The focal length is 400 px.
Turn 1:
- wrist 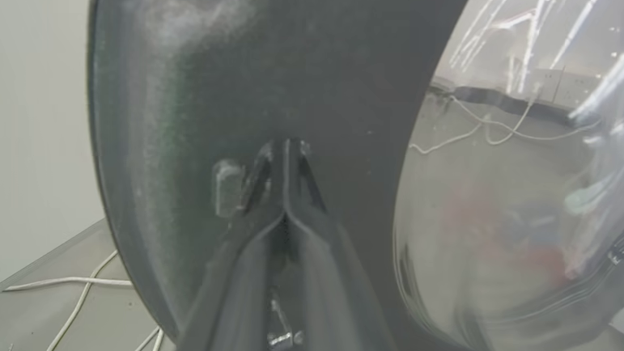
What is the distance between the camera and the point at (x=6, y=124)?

It's about 0.646 meters away.

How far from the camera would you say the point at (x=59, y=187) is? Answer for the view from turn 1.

I'd say 0.769 meters.

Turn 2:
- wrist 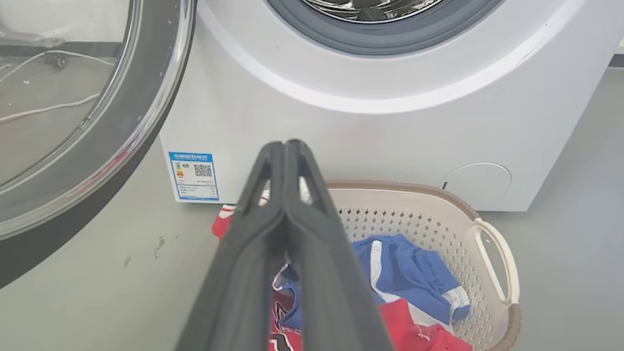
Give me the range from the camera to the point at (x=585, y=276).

It's about 0.652 meters away.

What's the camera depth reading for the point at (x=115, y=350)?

About 0.551 meters.

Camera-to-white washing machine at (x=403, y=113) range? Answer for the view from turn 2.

Looks like 0.552 meters.

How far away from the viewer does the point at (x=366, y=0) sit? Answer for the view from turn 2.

It's 0.826 meters away.

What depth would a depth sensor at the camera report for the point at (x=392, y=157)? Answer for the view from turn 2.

Close to 0.610 meters.

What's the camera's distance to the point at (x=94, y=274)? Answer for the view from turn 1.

It's 0.845 meters away.

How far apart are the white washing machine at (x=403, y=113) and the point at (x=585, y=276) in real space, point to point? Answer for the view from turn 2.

About 0.406 meters apart.

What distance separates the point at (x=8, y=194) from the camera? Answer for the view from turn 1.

About 0.699 meters from the camera.

